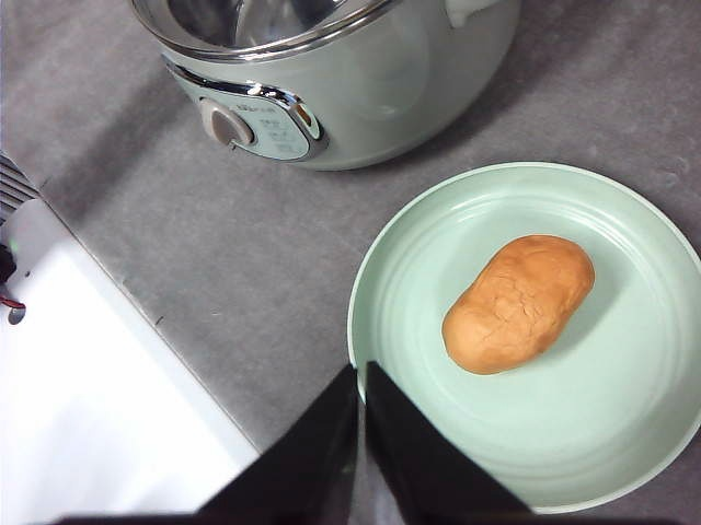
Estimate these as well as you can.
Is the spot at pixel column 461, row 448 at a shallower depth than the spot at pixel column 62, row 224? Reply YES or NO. YES
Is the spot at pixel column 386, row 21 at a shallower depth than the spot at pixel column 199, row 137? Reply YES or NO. YES
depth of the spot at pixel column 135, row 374 ~0.381m
